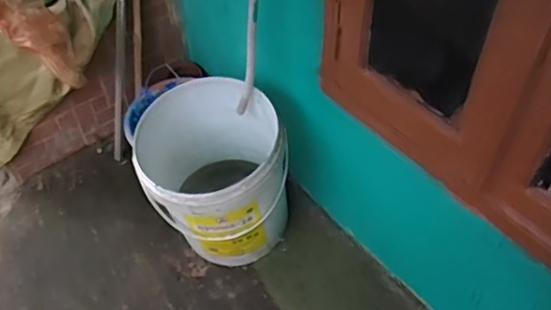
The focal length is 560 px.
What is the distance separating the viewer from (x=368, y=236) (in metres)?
1.381

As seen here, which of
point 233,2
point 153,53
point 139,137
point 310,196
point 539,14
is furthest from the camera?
point 153,53

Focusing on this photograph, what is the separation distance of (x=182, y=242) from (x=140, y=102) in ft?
1.346

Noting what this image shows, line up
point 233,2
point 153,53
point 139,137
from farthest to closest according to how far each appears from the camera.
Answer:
1. point 153,53
2. point 233,2
3. point 139,137

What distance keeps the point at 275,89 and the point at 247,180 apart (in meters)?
0.334

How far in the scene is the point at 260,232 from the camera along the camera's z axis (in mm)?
1296

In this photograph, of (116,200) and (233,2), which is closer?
(233,2)

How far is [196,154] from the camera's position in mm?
1384

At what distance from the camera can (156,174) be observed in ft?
3.980

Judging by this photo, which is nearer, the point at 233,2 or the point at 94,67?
the point at 233,2

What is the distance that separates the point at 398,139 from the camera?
1.055 meters

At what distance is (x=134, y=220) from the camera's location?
1493 mm

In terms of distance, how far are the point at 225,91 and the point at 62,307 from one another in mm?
652

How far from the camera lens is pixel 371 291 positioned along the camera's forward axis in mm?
1318

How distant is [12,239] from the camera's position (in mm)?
1486

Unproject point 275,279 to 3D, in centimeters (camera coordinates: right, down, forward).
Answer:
(-0.1, 30.0, 133.8)

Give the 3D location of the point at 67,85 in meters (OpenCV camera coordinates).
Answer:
(-0.506, -0.169, 1.355)

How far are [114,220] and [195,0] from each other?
63.3cm

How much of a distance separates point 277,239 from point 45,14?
768mm

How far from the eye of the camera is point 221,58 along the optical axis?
1542 mm

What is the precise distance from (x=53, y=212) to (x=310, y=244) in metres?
0.720

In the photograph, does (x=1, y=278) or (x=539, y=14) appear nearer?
(x=539, y=14)

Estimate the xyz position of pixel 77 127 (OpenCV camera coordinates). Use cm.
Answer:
(-57.4, -7.8, 161.0)
